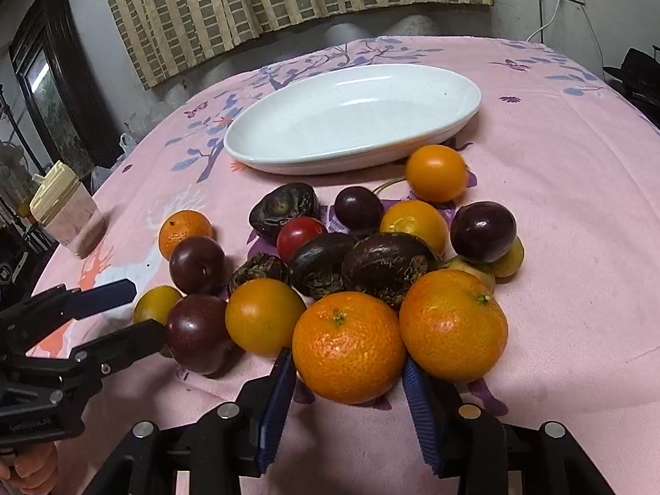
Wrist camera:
I'd like to know the width of the large orange.
Answer: 4.1 centimeters
Could you estimate how far the large orange is from the camera?
Answer: 10.0 centimeters
